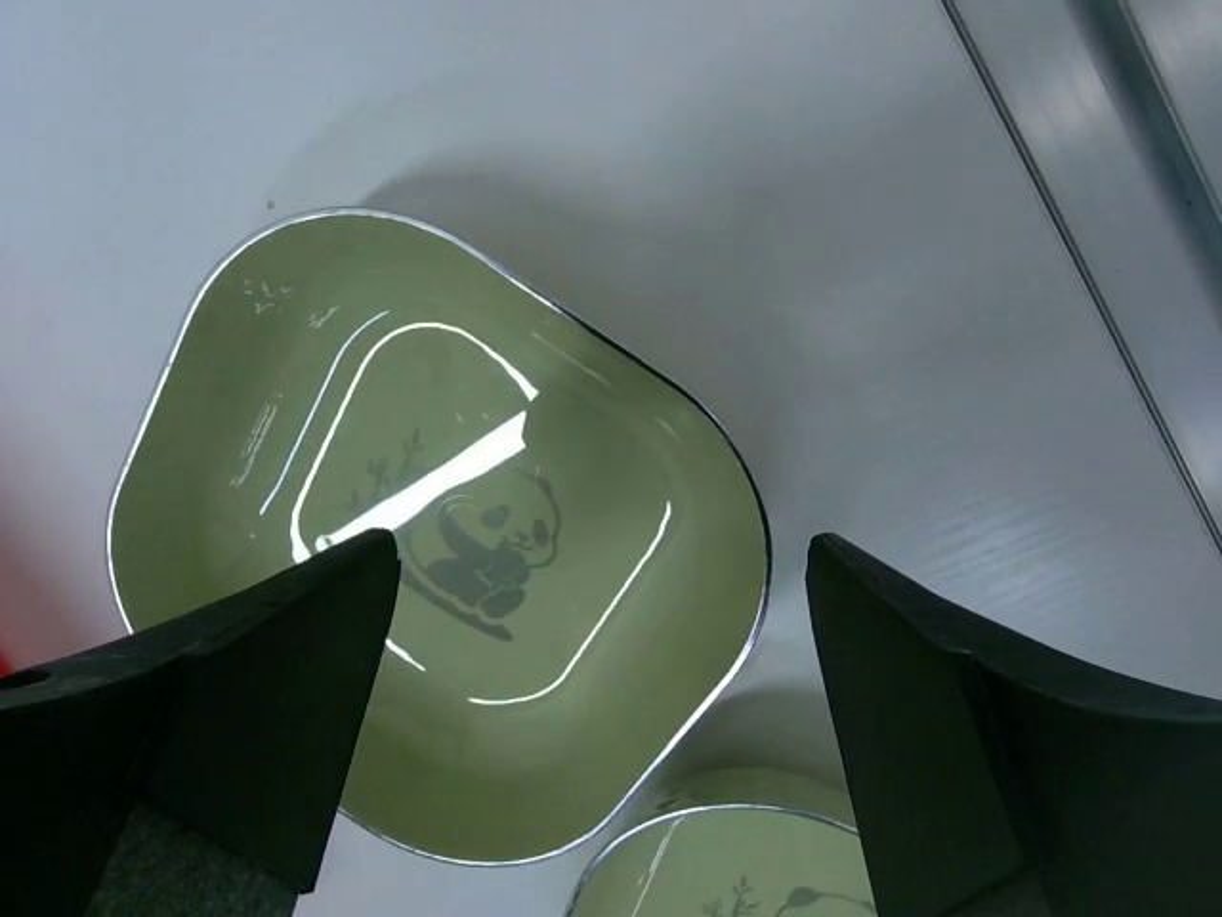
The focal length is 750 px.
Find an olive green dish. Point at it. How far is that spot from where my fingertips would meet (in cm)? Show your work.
Where the fingertips would meet: at (598, 549), depth ≈ 14.9 cm
Olive green dish: at (363, 377), depth ≈ 19.5 cm
Forward = object depth - fingertip depth = 19.5 - 14.9 = 4.6 cm
Right of the fingertips ≈ -6.3 cm
Down from the fingertips ≈ -3.9 cm
Total distance = sqrt(forward^2 + right^2 + down^2) = sqrt(4.6^2 + (-6.3)^2 + (-3.9)^2) = 8.7 cm
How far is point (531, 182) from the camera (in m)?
0.18
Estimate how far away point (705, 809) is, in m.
0.19
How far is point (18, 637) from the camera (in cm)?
24.1
